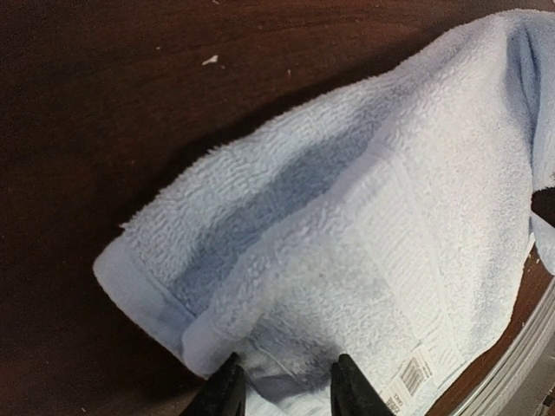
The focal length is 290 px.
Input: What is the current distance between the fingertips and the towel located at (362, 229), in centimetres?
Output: approx. 5.4 cm
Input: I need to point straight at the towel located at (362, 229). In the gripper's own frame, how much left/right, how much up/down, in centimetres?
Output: 2.3 cm to the right and 4.7 cm up
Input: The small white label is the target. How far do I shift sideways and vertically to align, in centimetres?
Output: 5.5 cm to the right and 4.0 cm down
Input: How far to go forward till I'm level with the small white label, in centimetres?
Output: approx. 0.8 cm
